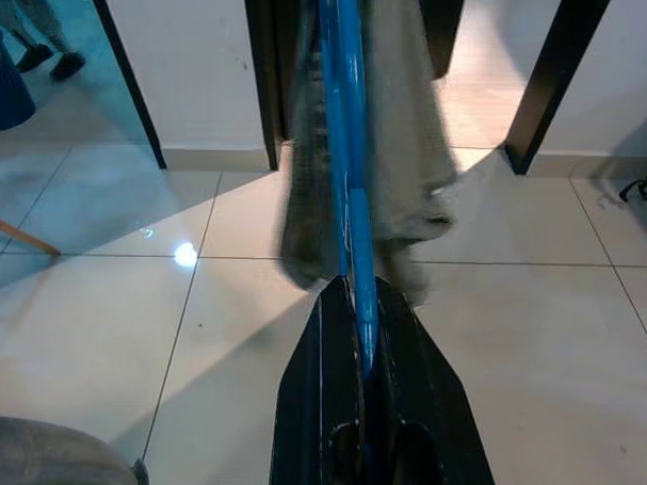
Depth to pixel (580, 205), please. Tell me briefly.

Looks like 115.9 cm.

depth from camera for pixel (595, 352)
Tell me briefly.

It's about 92.3 cm away.

Depth check: which is nearer the camera, pixel (3, 457) or pixel (261, 87)? Tell me briefly.

It looks like pixel (3, 457) is nearer.

Can you tell how far pixel (5, 240) is from the camera? Tell me briefly.

Close to 117.9 cm.

How far into the scene is pixel (150, 244), counting from the camera? Tell me briefly.

114.3 cm from the camera.

